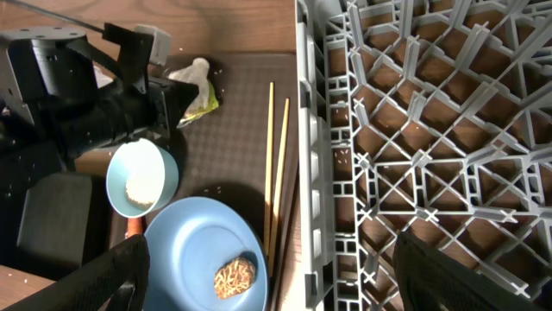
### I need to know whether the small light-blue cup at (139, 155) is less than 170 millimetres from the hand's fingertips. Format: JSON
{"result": false}

